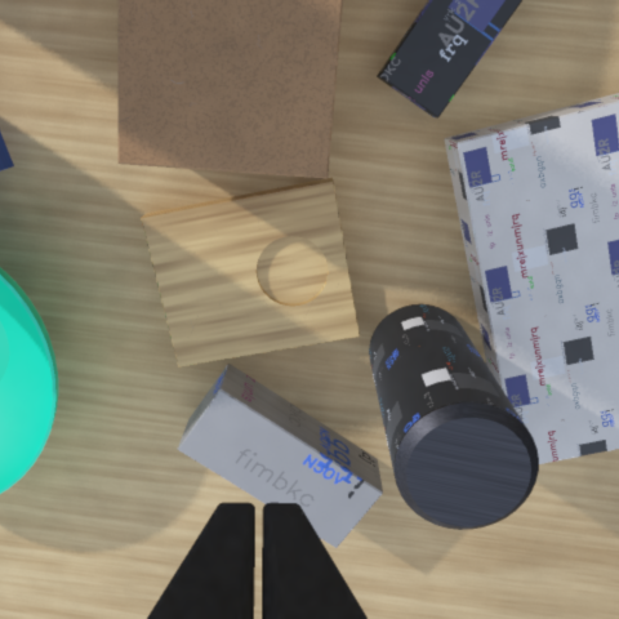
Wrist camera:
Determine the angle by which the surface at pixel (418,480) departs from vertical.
About 90 degrees
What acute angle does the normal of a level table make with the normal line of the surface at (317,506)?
About 0 degrees
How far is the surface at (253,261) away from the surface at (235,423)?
About 3.3 in
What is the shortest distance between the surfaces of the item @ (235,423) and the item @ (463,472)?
About 1.6 in
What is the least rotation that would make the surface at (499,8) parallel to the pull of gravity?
About 90 degrees
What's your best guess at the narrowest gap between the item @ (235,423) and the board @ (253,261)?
About 0.3 in
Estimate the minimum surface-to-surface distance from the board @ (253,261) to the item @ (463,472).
About 0.3 in
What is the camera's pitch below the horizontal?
About 73 degrees
